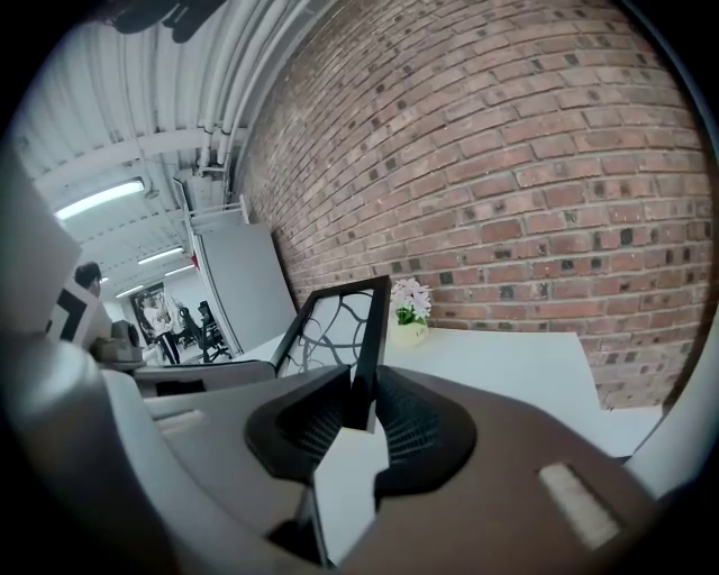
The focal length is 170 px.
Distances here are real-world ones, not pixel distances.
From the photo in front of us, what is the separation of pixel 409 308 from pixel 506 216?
0.352 metres

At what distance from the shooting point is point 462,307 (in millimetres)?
491

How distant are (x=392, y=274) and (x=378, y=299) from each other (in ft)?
1.629

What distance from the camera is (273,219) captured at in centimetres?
122.2

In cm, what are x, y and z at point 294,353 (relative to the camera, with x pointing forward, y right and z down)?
(14.7, -6.3, 6.7)

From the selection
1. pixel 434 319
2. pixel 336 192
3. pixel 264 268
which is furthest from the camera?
pixel 264 268

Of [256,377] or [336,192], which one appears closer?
[256,377]

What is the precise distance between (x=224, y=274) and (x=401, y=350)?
1.139 meters

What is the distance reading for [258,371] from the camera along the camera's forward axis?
0.102m

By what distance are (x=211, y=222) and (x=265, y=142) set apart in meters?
0.990

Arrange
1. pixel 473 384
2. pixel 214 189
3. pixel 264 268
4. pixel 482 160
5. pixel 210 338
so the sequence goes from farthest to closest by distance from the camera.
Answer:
pixel 210 338, pixel 214 189, pixel 264 268, pixel 482 160, pixel 473 384

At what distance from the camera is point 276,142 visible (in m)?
0.879

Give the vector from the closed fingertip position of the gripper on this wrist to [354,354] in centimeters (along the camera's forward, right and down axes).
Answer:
(2.4, 0.1, 0.6)

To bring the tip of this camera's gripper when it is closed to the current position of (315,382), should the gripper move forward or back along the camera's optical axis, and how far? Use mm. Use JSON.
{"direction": "back", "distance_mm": 29}

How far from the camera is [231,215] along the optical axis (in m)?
1.455

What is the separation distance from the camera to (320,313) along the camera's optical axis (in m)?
0.175

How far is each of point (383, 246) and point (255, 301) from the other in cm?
97.2

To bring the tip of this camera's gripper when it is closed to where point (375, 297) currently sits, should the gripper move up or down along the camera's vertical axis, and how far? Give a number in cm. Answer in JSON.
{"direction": "up", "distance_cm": 3.9}

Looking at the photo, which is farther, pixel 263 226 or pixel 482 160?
pixel 263 226

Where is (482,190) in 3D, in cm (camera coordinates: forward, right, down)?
(35.3, 31.4, -23.8)

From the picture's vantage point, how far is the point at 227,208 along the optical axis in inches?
57.35

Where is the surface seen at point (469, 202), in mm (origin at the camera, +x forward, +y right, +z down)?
(388, 291, -214)

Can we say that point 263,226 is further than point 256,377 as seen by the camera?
Yes

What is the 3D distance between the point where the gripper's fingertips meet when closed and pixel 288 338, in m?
0.083

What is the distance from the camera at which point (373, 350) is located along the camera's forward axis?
4.93 inches

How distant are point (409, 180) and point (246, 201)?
1.950 m

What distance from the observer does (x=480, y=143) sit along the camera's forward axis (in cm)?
30.6
